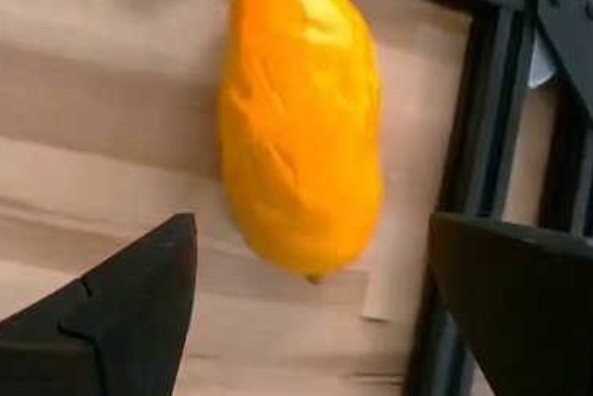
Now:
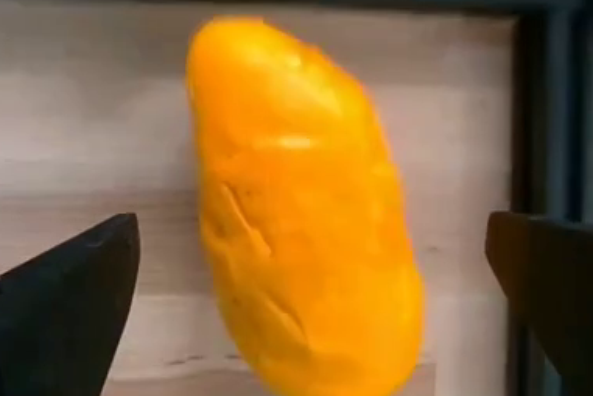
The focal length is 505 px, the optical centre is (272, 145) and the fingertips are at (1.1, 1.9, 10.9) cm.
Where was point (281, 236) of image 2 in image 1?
[295, 102]
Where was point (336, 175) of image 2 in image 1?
[343, 68]
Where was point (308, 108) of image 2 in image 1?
[329, 16]
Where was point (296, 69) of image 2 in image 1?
out of view
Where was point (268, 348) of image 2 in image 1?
[264, 192]
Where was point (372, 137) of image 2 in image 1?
[368, 53]
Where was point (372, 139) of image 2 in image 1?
[368, 54]
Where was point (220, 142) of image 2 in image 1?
[258, 25]
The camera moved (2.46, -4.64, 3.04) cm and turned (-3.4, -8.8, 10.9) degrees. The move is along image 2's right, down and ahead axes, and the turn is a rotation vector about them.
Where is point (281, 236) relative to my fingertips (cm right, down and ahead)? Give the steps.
In image 1: (295, 102)
Lens distortion: small
With the camera's turn undone = (295, 102) rotated by (3.4, 8.8, -10.9) degrees = (362, 60)
Parallax in y = 60 - 236 = -176 px
Pixels from centre = 60 - 145 = -85 px
Depth = (focal length * move down - pixels from centre * move ahead) / parallax = (505 * (-4.64) - (-85) * 3.04) / (-176) = (-2343.2 - (-258.4)) / (-176) = -2084.8 / (-176) = 11.8 cm
Right of the camera = (x - centre x) * depth / focal length = (281 - 272) * 11.8 / 505 = 0.2 cm
Down from the camera = (y - centre y) * depth / focal length = (236 - 145) * 11.8 / 505 = 2.1 cm
Offset = (right, down, depth) - fingertips = (0.2, 2.1, 11.8) - (1.1, 1.9, 10.9) = (-0.9, 0.2, 0.9) cm
Between the fingers? maybe
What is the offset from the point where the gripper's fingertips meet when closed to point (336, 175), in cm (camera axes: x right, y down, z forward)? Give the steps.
In image 1: (343, 68)
Lens distortion: small
With the camera's turn undone = (343, 68) rotated by (3.4, 8.8, -10.9) degrees = (406, 14)
Parallax in y = 14 - 175 = -161 px
Pixels from centre = 14 - 145 = -131 px
Depth = (focal length * move down - pixels from centre * move ahead) / parallax = (505 * (-4.64) - (-131) * 3.04) / (-161) = (-2343.2 - (-398.24)) / (-161) = -1944.96 / (-161) = 12.1 cm
Right of the camera = (x - centre x) * depth / focal length = (336 - 272) * 12.1 / 505 = 1.5 cm
Down from the camera = (y - centre y) * depth / focal length = (175 - 145) * 12.1 / 505 = 0.7 cm
Offset = (right, down, depth) - fingertips = (1.5, 0.7, 12.1) - (1.1, 1.9, 10.9) = (0.4, -1.2, 1.2) cm
Between the fingers? maybe
